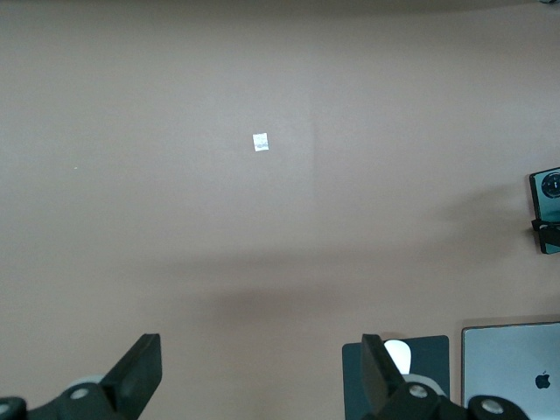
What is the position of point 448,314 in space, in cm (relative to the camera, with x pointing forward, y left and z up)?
(64.1, -31.5, -19.2)

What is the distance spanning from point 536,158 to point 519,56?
0.614 feet

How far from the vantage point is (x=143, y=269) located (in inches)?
23.90

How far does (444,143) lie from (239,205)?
1.272ft

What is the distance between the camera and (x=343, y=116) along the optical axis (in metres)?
0.60

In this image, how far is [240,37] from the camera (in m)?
0.58

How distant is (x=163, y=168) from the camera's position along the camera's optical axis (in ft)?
1.94

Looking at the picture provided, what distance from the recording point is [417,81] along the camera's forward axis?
0.60 meters

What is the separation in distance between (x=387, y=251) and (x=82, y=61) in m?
0.63

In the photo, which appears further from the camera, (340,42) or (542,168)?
(542,168)

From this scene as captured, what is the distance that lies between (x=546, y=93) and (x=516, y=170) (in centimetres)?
14.6

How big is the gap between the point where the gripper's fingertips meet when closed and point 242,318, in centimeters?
48.2

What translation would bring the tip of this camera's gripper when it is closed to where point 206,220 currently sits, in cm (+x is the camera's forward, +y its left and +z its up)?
(44.0, 12.5, 5.0)

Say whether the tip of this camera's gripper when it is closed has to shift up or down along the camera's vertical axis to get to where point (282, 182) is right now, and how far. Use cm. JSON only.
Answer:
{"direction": "up", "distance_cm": 11.8}

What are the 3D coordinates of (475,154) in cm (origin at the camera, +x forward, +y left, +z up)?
(61.6, -35.3, 10.9)

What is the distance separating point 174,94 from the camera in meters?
0.58

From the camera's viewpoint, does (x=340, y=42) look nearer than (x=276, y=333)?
Yes

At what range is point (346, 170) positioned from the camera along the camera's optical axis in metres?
0.61

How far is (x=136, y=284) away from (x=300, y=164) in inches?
14.39

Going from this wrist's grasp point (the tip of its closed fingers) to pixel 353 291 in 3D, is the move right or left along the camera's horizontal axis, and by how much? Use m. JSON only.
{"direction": "right", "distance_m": 0.142}

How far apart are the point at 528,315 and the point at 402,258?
27.6 cm

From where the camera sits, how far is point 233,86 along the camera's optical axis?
1.919 ft

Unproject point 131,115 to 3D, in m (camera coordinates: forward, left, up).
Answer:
(0.582, 0.261, 0.169)

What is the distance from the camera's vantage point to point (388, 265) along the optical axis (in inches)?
24.69
